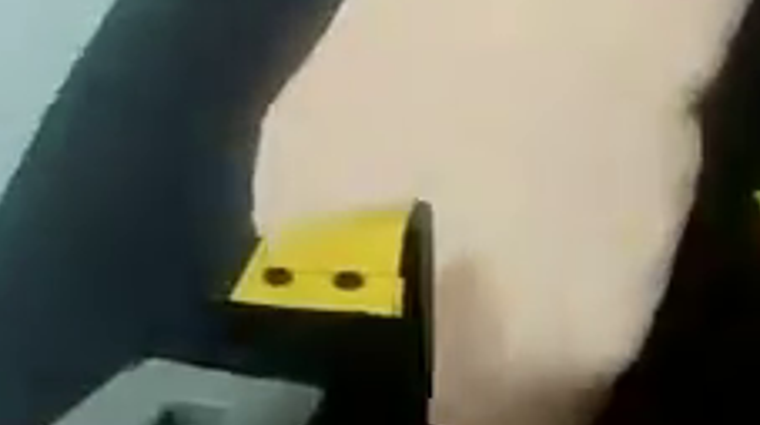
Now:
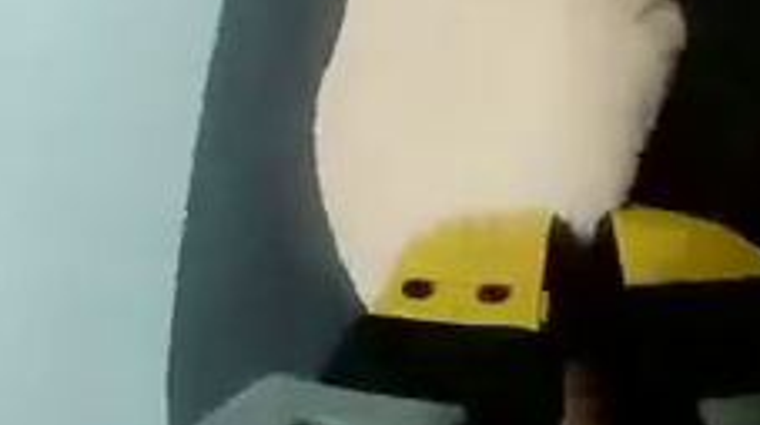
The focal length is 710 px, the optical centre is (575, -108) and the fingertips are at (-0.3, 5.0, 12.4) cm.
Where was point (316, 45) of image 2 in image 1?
[268, 58]
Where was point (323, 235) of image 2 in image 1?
[245, 229]
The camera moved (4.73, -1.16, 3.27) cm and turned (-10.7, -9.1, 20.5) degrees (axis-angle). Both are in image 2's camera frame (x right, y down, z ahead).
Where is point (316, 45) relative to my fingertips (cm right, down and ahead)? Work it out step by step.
Match in image 1: (268, 58)
Lens distortion: large, but it has little effect on this depth
With the camera's turn undone = (268, 58) rotated by (10.7, 9.1, -20.5) degrees = (448, -10)
Parallax in x = 448 − 316 = 132 px
Pixels from centre = 448 − 575 = -127 px
Depth = (focal length × move right − pixels from centre × move ahead) / parallax = (710 × 4.73 − (-127) × 3.27) / 132 = (3358.3 − (-415.29)) / 132 = 3773.59 / 132 = 28.6 cm
Right of the camera ≈ -11.1 cm
Down from the camera ≈ 6.6 cm
Offset = (right, down, depth) − fingertips = (-11.1, 6.6, 28.6) − (-0.3, 5.0, 12.4) = (-10.8, 1.6, 16.2) cm
Between the fingers? no
